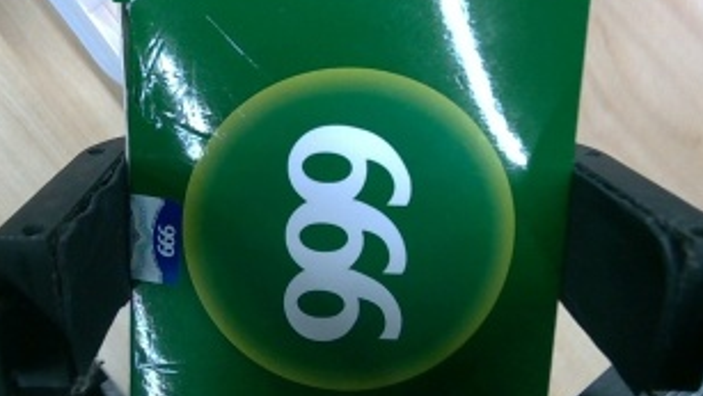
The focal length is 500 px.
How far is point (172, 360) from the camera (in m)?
0.089
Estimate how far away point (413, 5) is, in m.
0.079
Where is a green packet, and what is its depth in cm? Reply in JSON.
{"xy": [353, 94], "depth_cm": 8.1}
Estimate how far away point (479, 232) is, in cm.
8.3
